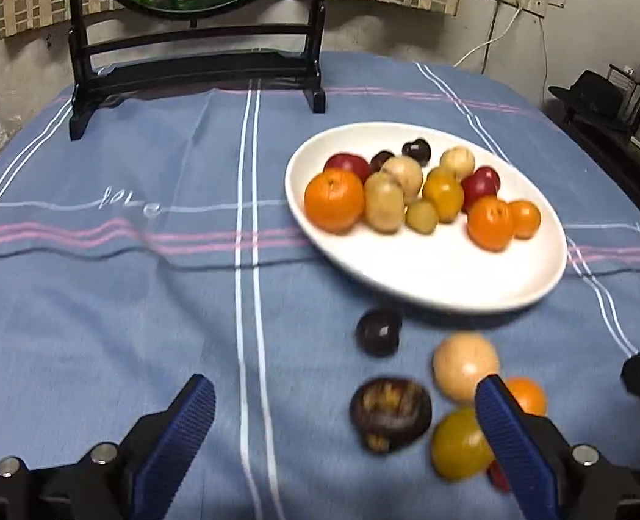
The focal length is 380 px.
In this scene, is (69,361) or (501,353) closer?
(69,361)

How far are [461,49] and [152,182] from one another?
116.5 centimetres

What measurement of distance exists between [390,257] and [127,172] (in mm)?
279

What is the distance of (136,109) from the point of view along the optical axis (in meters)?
0.450

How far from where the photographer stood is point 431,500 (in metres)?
0.167

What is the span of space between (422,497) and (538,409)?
0.274 ft

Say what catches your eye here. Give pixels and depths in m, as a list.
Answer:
- black stand (197, 66): 0.468 m

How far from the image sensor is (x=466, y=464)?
0.532 ft

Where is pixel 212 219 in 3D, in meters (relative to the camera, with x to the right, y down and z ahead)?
(-0.092, -0.035, 0.311)

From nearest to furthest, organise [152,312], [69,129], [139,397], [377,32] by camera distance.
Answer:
[139,397] < [152,312] < [69,129] < [377,32]

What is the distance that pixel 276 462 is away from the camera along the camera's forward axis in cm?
17.7

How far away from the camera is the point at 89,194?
0.320 m

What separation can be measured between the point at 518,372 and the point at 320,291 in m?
0.153

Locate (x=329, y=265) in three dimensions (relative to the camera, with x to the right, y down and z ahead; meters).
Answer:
(0.007, 0.004, 0.282)

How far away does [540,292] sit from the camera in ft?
0.776

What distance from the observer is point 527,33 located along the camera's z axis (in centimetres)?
101.7

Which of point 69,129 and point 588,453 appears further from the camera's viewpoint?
point 69,129

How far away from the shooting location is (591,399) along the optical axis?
0.687 ft
